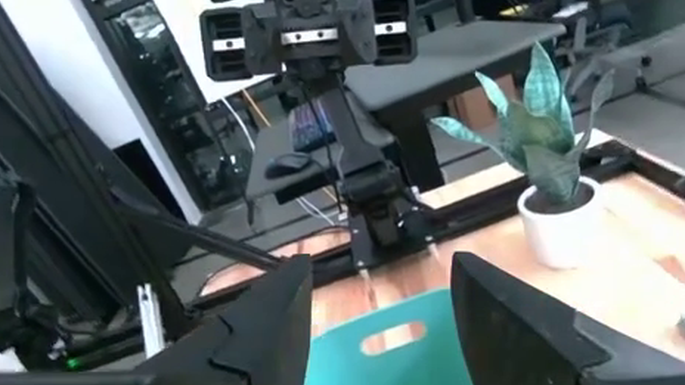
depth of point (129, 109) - 334.6 centimeters
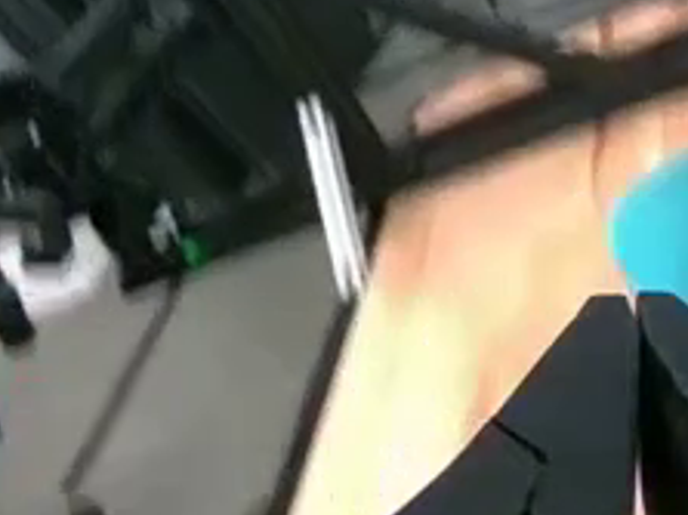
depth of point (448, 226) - 76.2 centimeters
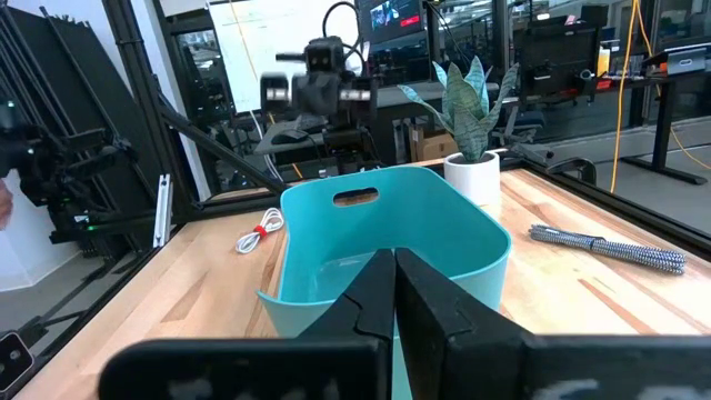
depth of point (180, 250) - 62.3 centimeters
